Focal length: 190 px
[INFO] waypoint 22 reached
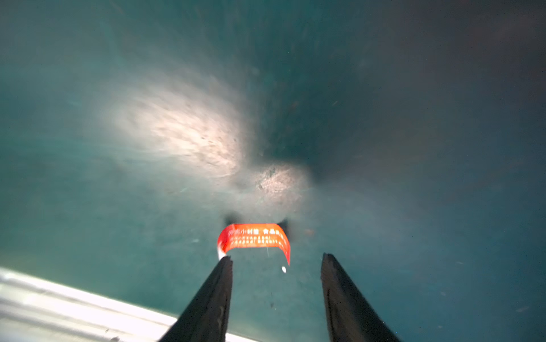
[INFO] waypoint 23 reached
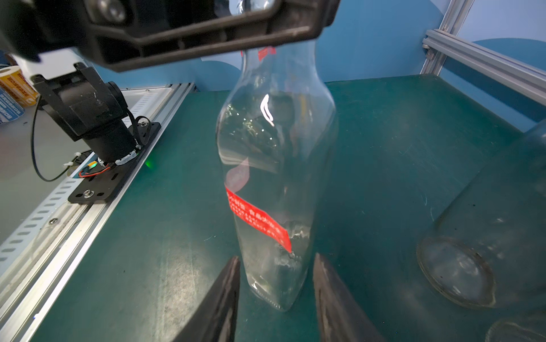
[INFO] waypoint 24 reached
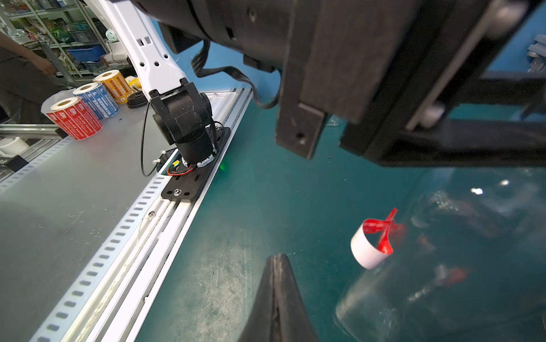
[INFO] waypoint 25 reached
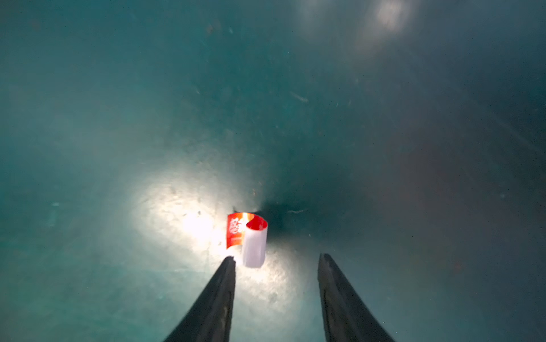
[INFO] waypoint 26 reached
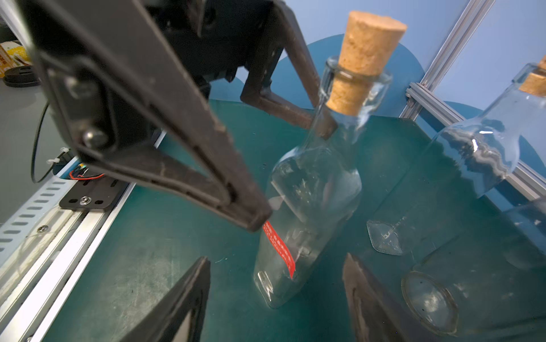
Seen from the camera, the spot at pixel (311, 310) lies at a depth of 242 mm.
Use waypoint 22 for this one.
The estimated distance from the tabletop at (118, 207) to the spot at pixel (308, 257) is 142 mm.
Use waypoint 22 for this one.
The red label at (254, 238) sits 141 mm from the camera.
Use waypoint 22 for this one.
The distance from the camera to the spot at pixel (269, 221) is 137 mm.
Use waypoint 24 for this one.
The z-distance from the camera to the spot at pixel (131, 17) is 253 mm.
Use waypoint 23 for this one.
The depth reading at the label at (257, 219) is 104 mm.
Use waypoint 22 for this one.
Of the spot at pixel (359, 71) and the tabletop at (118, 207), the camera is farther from the tabletop at (118, 207).
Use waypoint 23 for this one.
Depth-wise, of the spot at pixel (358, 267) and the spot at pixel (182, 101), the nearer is the spot at pixel (358, 267).
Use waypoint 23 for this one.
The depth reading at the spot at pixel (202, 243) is 255 mm.
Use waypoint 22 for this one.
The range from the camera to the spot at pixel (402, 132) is 113 mm.
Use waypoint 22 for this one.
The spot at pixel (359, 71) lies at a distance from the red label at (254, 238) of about 120 mm.
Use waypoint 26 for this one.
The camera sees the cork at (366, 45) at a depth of 81 mm.
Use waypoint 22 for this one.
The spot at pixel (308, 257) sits 151 mm from the camera.
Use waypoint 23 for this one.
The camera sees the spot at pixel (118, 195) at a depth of 321 mm.
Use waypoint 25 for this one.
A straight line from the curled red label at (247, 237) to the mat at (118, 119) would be 110 mm long.
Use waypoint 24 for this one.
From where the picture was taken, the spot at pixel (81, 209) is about 364 mm away.
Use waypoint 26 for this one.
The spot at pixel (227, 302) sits 236 mm from the camera.
